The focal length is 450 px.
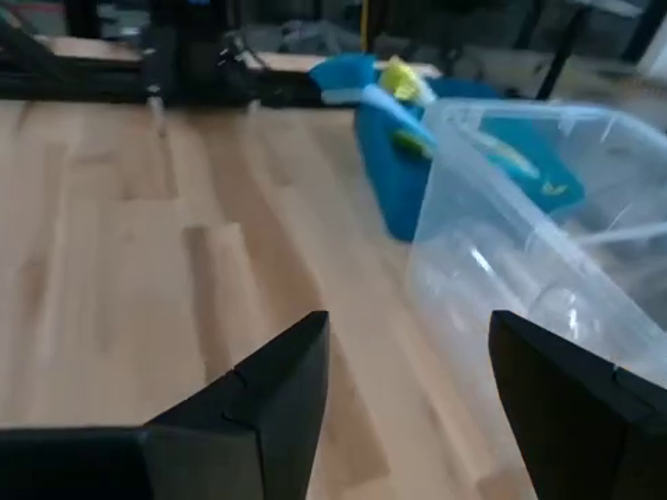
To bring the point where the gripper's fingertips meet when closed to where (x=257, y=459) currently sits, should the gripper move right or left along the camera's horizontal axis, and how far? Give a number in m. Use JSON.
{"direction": "left", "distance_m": 0.030}

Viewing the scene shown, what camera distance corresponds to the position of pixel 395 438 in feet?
0.867

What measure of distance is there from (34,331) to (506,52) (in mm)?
4116

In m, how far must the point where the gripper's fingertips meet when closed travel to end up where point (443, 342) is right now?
0.213

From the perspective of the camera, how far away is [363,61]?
43.9 cm

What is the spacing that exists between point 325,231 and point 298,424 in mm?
324

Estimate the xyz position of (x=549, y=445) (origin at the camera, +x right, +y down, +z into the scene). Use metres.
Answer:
(0.038, 0.034, 0.075)

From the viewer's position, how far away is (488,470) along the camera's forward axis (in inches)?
10.09

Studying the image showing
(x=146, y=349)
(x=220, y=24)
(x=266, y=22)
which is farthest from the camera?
(x=266, y=22)

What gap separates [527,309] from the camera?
22.8 centimetres

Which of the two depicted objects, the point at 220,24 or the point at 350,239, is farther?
the point at 220,24

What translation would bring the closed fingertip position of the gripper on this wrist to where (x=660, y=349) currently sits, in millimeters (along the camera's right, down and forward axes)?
(90, 15, 33)

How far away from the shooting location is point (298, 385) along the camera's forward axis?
0.076m

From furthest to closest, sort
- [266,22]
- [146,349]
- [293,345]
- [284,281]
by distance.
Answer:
[266,22], [284,281], [146,349], [293,345]

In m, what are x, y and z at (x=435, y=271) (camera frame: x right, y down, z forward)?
(0.071, 0.015, 0.307)

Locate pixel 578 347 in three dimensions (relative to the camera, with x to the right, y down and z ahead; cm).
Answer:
(4.6, 1.8, 7.9)

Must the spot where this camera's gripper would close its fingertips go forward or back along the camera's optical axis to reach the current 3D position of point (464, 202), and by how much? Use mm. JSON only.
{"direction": "forward", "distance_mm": 144}

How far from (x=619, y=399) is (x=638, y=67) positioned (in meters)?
5.560

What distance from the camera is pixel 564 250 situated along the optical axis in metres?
0.170

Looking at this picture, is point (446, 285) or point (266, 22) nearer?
point (446, 285)

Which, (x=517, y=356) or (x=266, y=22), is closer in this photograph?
(x=517, y=356)

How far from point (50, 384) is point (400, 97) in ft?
1.353

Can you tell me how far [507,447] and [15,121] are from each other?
19.75 inches

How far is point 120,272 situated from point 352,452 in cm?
20.1

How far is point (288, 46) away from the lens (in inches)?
125.83

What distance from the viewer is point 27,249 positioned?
33.1 centimetres

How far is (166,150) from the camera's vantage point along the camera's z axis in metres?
0.452
